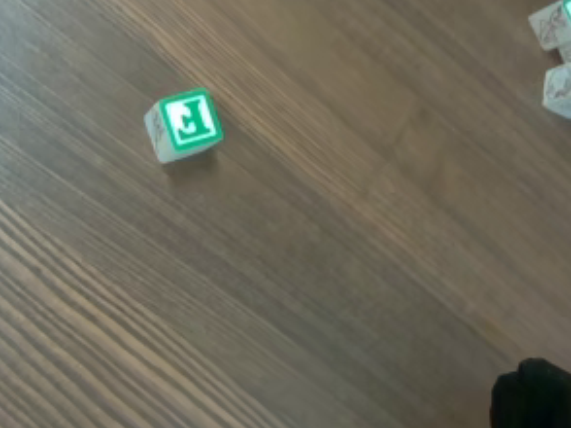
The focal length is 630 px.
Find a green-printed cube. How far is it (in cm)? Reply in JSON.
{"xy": [181, 119], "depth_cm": 33.2}
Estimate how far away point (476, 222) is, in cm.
41.8
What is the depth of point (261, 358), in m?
0.353
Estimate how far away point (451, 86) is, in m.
0.433
